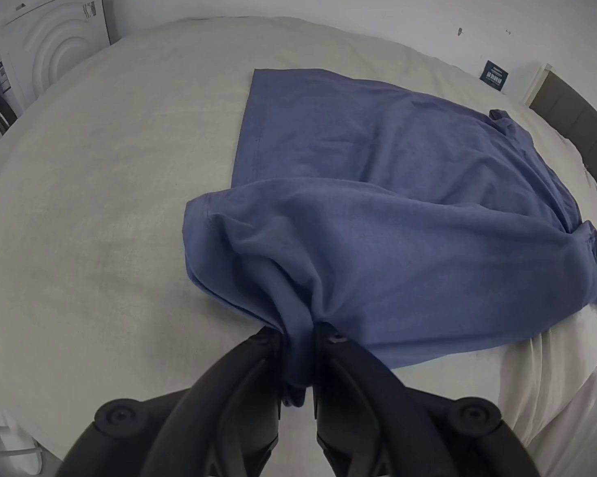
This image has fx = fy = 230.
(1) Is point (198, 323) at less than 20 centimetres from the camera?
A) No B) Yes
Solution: B)
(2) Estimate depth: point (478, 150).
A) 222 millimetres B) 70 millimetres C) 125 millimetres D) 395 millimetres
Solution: A)
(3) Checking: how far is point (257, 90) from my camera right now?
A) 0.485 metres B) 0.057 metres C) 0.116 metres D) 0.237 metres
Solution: D)
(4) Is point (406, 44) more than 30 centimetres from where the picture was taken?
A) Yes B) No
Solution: A)
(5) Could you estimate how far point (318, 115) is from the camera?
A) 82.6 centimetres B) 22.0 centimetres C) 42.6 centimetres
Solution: B)
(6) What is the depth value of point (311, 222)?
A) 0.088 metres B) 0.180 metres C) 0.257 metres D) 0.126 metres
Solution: D)
